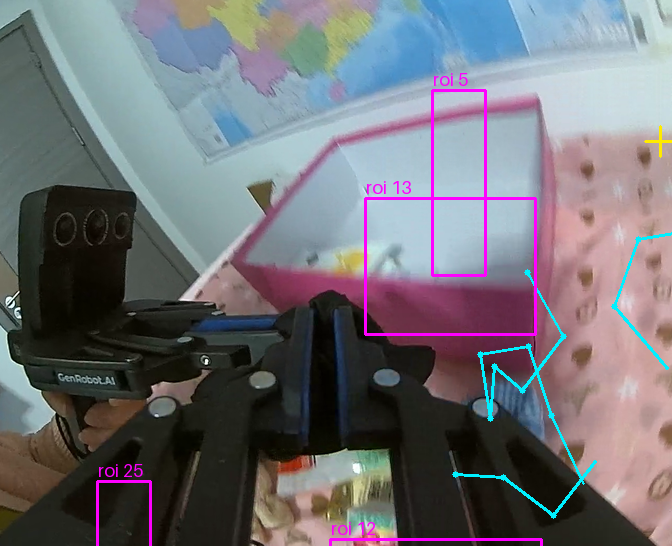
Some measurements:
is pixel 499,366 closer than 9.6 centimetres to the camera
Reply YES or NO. NO
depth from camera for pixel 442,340 22.3 centimetres
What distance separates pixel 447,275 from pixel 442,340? 9.0 centimetres
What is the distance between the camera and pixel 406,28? 28.9 centimetres
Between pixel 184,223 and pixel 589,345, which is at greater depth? pixel 184,223
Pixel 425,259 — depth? 32.3 centimetres
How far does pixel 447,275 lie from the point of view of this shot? 29.4 centimetres
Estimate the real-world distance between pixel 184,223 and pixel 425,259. 118.3 centimetres
